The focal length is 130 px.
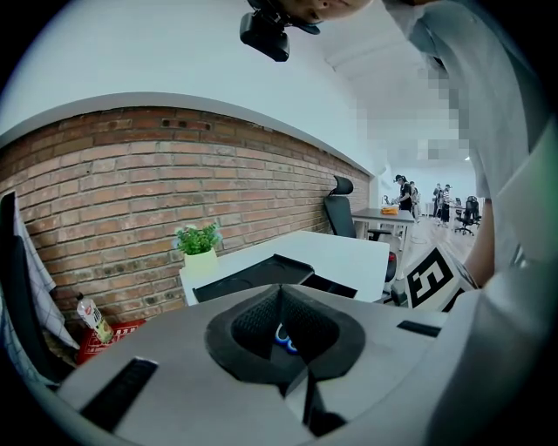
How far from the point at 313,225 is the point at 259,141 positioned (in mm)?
801

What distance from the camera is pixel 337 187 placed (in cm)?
108.0

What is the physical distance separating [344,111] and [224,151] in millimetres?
1643

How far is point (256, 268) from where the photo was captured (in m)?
0.332

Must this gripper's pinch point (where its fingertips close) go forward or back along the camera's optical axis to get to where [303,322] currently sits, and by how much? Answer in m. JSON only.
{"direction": "back", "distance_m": 0.033}

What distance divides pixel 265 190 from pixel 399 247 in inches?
124.93

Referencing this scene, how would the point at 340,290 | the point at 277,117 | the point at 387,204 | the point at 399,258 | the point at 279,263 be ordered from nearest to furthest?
the point at 340,290
the point at 279,263
the point at 277,117
the point at 399,258
the point at 387,204

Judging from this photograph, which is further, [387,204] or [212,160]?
[387,204]

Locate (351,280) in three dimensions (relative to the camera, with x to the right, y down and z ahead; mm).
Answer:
(223, 183, 352)

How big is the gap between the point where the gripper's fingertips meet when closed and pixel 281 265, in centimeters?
24.0

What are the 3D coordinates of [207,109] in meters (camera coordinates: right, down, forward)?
(-0.329, -0.522, 0.456)

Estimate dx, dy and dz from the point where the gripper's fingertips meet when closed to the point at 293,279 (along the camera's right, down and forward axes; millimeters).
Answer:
(24, 75, 165)

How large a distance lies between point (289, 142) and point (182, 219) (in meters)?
0.855

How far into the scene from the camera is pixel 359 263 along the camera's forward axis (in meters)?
0.442

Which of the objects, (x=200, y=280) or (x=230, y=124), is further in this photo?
(x=230, y=124)

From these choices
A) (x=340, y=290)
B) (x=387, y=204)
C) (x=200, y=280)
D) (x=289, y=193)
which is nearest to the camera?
(x=340, y=290)

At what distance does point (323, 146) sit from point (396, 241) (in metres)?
2.857

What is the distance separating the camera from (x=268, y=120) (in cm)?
62.5

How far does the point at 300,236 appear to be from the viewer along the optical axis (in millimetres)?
864

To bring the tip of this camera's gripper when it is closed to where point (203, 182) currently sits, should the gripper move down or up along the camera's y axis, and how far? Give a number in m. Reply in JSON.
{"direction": "up", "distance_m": 0.234}

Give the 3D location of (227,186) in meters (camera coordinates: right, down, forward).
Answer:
(-0.258, -0.175, 0.632)

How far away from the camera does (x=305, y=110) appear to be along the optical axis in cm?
76.8

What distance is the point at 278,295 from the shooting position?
0.325ft

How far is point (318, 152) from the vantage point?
1143 millimetres

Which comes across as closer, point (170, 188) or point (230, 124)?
point (170, 188)

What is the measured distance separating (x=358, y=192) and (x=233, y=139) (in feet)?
7.020

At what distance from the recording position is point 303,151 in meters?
1.000
